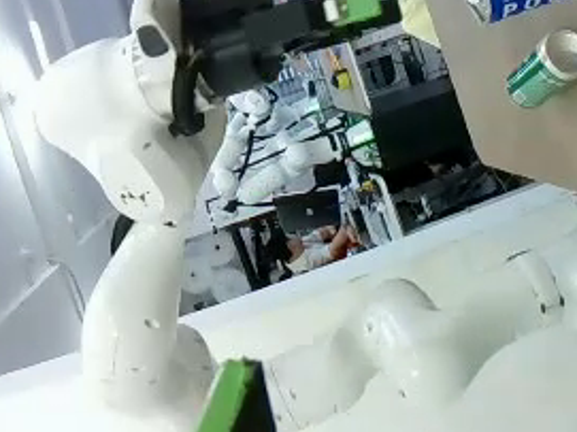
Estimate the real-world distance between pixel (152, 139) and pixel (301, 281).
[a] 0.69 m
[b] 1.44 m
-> b
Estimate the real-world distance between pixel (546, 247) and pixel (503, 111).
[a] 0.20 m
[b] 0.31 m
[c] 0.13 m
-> a
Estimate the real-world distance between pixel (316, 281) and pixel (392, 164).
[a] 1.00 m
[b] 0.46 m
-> a
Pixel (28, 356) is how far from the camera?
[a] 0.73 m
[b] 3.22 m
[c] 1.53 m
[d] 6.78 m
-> b
